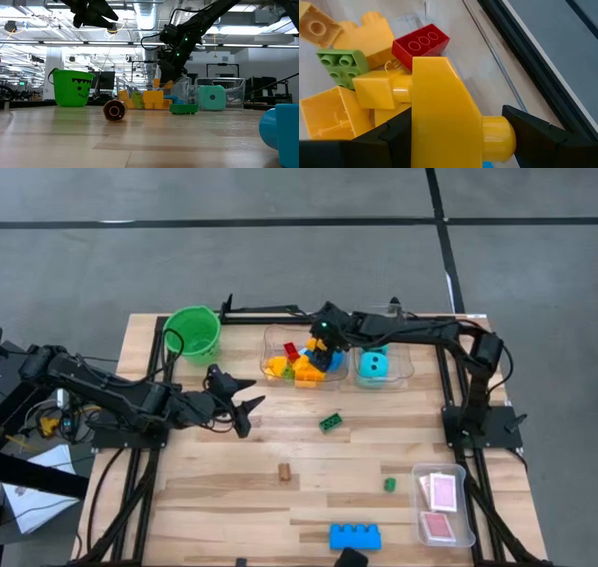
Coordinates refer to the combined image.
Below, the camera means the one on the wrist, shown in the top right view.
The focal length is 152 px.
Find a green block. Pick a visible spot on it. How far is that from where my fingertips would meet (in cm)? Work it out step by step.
Where the fingertips would meet: at (463, 110), depth ≈ 10.9 cm
Green block: at (342, 66), depth ≈ 14.2 cm
Ahead = object depth − fingertip depth = 14.2 − 10.9 = 3.3 cm
Right of the fingertips ≈ -11.1 cm
Down from the fingertips ≈ -3.6 cm
Total distance = √(ahead² + right² + down²) = √(3.3² + (-11.1)² + (-3.6)²) = 12.1 cm
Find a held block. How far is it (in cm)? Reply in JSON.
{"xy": [439, 117], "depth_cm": 7.8}
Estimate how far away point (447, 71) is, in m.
0.085
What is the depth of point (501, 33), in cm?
22.1
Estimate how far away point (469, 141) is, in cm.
7.5
